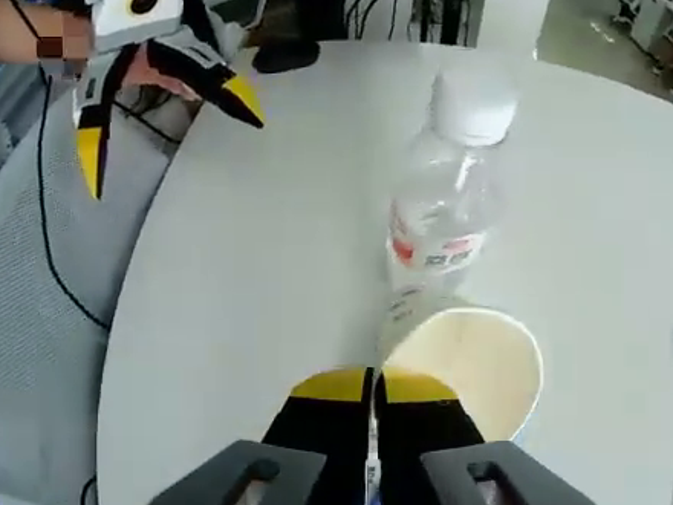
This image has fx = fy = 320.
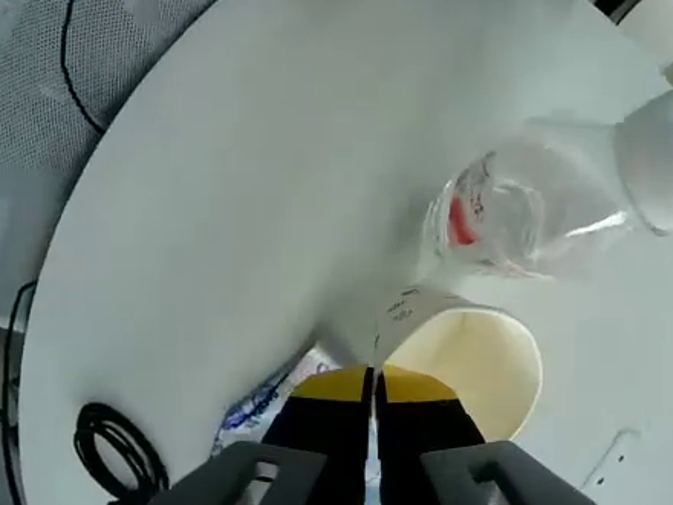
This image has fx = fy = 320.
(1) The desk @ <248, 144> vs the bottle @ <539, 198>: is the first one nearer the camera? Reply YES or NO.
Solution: NO.
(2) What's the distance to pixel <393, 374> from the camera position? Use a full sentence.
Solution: Pixel <393, 374> has a depth from the camera of 0.104 meters.
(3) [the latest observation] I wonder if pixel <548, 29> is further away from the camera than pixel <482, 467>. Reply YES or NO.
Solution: YES.
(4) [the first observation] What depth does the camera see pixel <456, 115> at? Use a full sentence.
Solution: Measured from the camera, pixel <456, 115> is 0.099 meters away.
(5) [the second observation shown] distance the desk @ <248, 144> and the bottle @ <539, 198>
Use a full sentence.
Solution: Going straight from the desk @ <248, 144> to the bottle @ <539, 198> covers 0.191 meters.
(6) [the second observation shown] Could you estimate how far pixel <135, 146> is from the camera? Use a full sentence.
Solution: The distance between the lens and pixel <135, 146> is 0.215 meters.
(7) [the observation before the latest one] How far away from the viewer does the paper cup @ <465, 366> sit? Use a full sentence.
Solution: The camera is separated from the paper cup @ <465, 366> by 0.100 meters.
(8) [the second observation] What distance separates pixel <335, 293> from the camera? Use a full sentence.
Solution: The distance between the lens and pixel <335, 293> is 0.209 meters.
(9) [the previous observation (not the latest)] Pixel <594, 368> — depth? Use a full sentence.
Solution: The distance between the camera and pixel <594, 368> comes out to 0.198 meters.
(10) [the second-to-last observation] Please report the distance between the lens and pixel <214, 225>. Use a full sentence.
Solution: The depth at pixel <214, 225> is 0.300 meters.
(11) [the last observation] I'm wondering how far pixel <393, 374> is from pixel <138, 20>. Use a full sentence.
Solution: As the crow flies, pixel <138, 20> to pixel <393, 374> is 0.332 meters.
